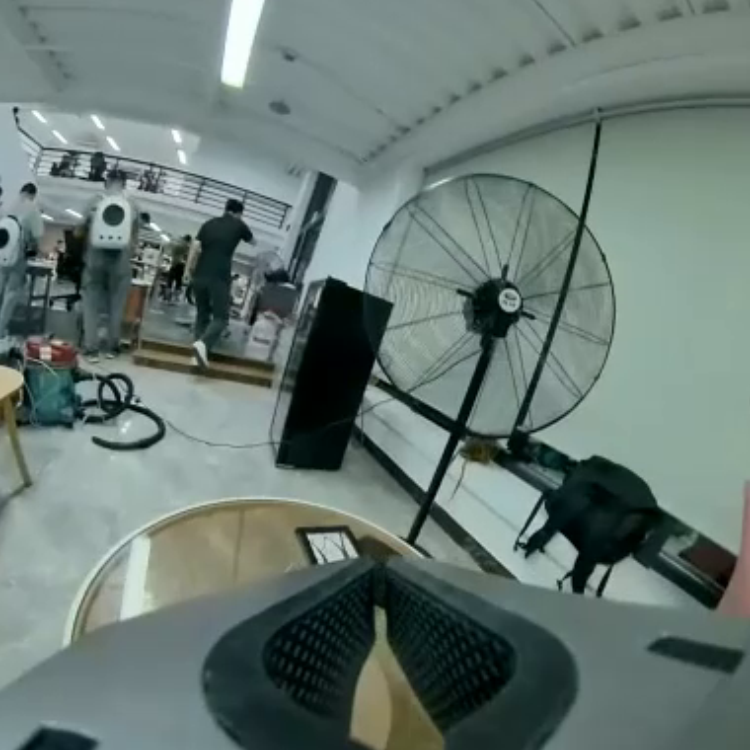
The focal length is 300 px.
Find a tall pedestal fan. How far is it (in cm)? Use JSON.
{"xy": [492, 304], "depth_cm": 87.1}
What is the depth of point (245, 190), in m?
4.470
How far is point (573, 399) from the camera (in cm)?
84.4
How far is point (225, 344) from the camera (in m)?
4.139
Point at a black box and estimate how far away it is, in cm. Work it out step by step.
Location: (330, 375)
Edges: (292, 368), (364, 390)
Apparent size = √((364 − 292)² + (390 − 368)²) = 75 px
Real size ≈ 46.0 cm
Depth = focal length × real size / apparent size = 300 × 46.0 / 75 = 184.0 cm
